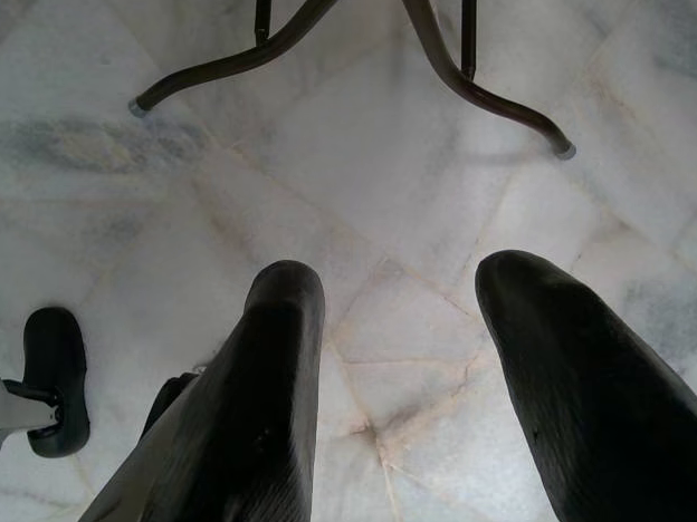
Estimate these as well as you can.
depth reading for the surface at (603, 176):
67.2 centimetres
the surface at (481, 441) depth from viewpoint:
63.8 centimetres
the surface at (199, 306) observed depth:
62.4 centimetres
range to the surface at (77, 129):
63.0 centimetres
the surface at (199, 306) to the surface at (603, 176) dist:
62.3 centimetres
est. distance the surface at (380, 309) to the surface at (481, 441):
23.6 centimetres
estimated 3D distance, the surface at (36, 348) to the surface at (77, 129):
30.3 centimetres
